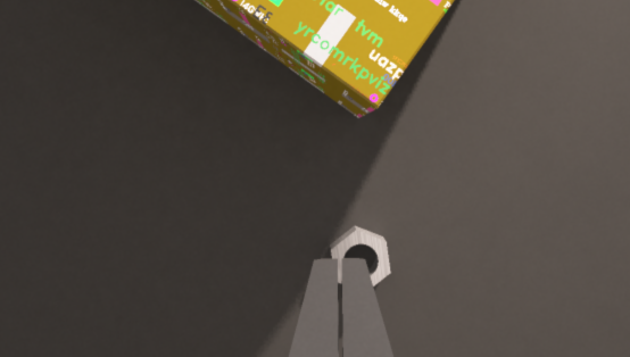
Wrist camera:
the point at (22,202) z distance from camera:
0.28 m
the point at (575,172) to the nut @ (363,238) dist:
0.11 m
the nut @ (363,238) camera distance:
0.27 m
